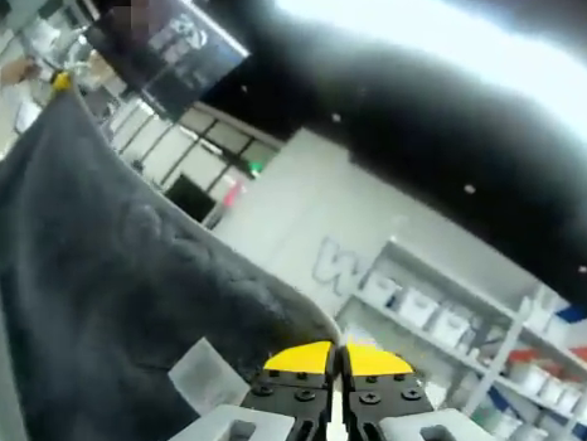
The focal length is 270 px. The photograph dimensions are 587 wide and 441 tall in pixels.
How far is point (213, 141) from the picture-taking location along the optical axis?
4456mm

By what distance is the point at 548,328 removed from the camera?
1.49 meters

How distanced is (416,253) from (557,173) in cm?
142.2

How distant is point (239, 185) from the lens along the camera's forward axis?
119.38 inches

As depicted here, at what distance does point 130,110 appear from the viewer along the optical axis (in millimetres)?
5174

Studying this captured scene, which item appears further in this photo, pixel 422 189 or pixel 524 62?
pixel 422 189

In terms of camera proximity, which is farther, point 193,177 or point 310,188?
point 193,177

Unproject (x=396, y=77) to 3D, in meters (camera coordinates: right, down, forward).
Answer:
(0.806, -1.188, 1.853)

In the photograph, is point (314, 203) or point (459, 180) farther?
point (314, 203)

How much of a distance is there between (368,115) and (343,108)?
1.007 ft

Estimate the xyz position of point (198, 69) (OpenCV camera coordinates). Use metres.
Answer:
(-0.322, -0.477, 0.724)

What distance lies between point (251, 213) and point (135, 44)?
8.312 ft

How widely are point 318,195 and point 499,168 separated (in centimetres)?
198.5

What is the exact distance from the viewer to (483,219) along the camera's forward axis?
7.764ft

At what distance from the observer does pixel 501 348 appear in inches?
60.61

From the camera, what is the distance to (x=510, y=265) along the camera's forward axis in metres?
2.35

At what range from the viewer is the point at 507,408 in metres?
1.70

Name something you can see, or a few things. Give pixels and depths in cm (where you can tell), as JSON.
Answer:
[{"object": "towel", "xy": [101, 324]}, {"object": "small pale label", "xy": [208, 376]}, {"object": "shelving", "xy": [466, 330]}, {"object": "monitor", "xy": [170, 47], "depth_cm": 68.0}]
